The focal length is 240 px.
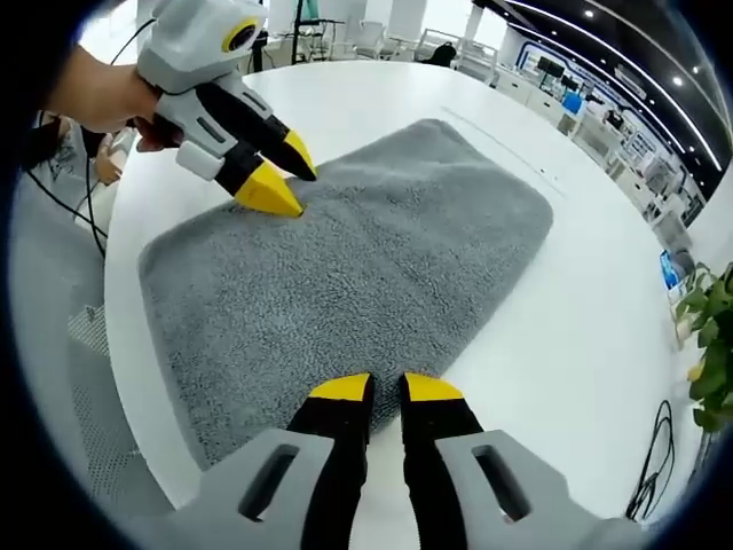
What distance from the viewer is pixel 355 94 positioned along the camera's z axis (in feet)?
1.220

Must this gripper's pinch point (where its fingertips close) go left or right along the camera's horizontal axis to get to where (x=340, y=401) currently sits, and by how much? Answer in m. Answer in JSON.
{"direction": "left", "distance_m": 0.026}

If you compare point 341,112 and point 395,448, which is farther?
point 341,112

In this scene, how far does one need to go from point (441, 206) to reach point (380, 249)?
0.069 metres

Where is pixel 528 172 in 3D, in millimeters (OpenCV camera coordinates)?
(241, -154, 313)

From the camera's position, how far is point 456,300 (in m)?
0.151

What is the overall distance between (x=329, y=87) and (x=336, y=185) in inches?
14.31

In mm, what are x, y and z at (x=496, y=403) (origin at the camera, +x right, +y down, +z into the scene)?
(80, 92, 131)

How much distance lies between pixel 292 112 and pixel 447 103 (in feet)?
1.097

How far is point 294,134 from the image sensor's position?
7.32 inches

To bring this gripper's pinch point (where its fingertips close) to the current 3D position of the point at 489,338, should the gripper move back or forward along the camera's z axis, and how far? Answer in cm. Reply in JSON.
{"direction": "forward", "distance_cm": 2.8}

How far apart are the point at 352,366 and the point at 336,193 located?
0.428 feet

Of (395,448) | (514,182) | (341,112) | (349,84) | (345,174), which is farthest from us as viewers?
(349,84)

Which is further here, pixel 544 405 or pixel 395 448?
pixel 544 405

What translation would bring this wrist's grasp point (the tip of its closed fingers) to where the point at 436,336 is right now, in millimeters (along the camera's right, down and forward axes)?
(24, -14, 10)

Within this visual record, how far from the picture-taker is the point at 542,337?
0.530 feet

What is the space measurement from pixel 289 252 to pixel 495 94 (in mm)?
985

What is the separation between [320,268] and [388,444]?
0.115 metres

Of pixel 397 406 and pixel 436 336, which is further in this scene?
pixel 436 336

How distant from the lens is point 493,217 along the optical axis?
0.196m

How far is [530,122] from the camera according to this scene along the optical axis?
54.7 cm

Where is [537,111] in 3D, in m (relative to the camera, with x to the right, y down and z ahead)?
(1.719, -1.691, 1.771)

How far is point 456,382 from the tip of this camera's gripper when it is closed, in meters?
0.043

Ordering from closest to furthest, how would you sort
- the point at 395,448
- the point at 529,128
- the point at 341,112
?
the point at 395,448
the point at 341,112
the point at 529,128

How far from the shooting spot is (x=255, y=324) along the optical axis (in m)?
0.124

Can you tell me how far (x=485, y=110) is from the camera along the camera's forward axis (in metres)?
0.468

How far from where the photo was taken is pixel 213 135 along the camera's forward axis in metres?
0.107
